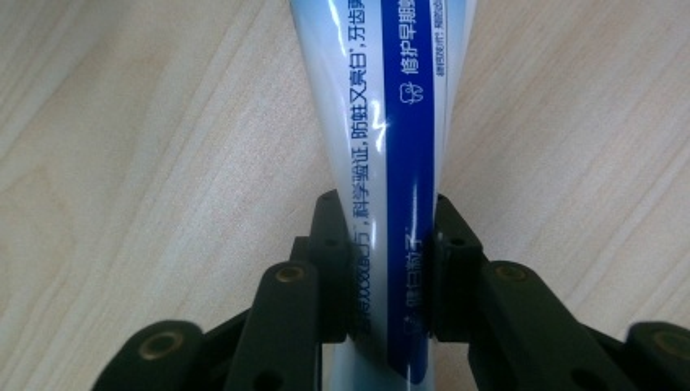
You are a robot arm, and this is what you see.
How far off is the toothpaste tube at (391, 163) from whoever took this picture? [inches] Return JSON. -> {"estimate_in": 3.1}
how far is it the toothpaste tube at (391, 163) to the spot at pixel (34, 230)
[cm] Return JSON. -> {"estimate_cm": 12.4}
